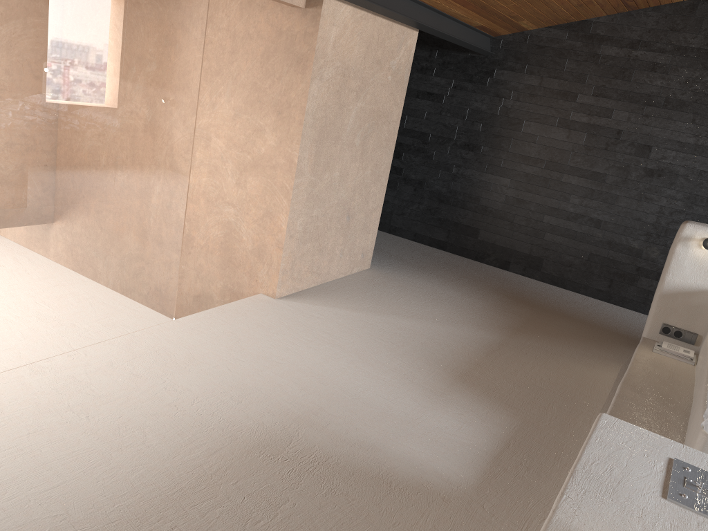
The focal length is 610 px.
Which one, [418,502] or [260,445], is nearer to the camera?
[418,502]

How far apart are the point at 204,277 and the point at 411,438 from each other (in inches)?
96.3

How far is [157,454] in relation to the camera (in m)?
2.58

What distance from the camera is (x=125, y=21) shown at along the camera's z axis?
2.93m

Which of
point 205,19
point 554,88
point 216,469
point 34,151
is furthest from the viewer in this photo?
point 554,88

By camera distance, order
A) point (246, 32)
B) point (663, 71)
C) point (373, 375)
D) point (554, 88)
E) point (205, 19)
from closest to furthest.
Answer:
point (205, 19) < point (373, 375) < point (246, 32) < point (663, 71) < point (554, 88)

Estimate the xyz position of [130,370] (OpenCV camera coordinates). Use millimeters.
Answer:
(-1161, 554, 3182)

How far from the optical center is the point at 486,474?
2.89 metres

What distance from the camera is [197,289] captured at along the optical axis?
4.92m

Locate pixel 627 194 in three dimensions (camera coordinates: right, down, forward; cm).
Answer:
(262, -67, 587)

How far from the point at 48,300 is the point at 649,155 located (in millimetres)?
5184

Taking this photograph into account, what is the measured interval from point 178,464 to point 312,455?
59 cm

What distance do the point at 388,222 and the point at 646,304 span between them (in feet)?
9.35

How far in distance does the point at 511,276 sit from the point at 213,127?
135 inches

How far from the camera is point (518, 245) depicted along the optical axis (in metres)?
6.46

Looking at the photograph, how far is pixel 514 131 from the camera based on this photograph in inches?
247

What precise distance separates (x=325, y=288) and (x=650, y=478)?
3.20m

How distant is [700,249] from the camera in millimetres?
4369

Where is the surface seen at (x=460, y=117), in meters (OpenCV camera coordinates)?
(1.13, -1.57, 6.54)

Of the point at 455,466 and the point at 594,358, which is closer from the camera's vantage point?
the point at 455,466

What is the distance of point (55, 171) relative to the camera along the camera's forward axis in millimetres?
2861

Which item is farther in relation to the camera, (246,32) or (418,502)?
(246,32)

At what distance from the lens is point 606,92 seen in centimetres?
581
